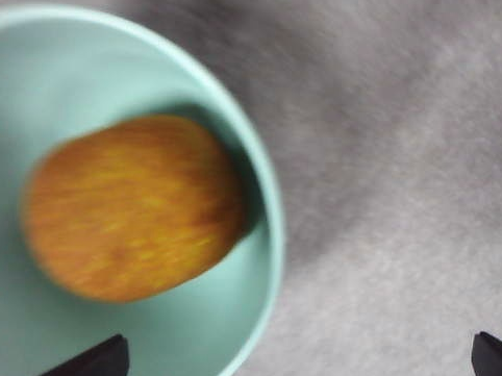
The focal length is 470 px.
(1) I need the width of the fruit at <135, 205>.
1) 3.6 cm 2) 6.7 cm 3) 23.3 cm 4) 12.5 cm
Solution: 2)
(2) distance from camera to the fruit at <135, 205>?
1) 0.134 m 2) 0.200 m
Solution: 1)
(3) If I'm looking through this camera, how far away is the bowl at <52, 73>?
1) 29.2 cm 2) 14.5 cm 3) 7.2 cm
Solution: 2)
